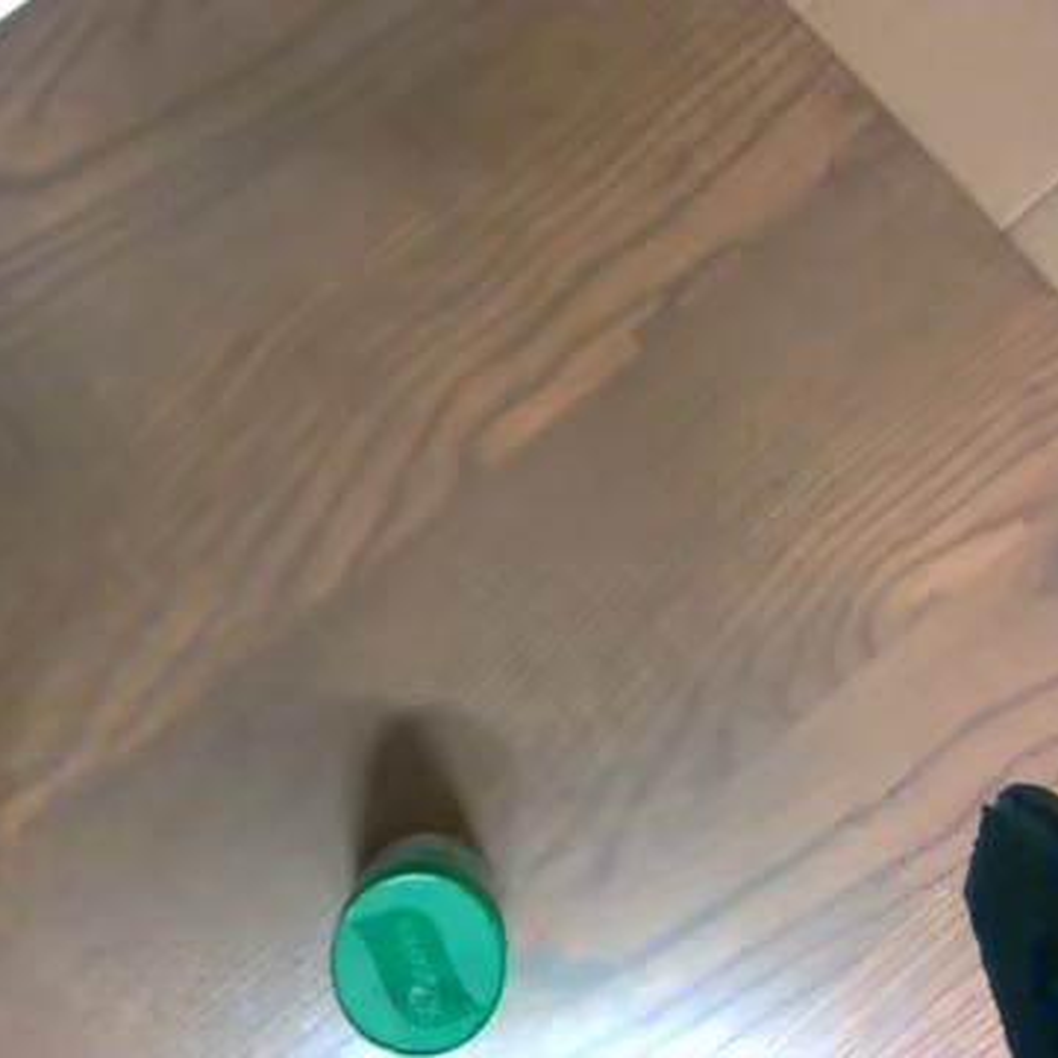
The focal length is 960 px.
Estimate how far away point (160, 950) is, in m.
0.435
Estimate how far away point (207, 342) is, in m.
0.474
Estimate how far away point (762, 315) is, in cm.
46.9
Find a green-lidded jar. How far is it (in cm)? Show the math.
Location: (415, 965)
Opposite edges: (333, 944), (506, 944)
Span in the image = 506 - 333 = 173 px
Actual span ≈ 6.4 cm
Depth = focal length * actual span / span in the image = 960 * 6.4 / 173 = 35.5 cm
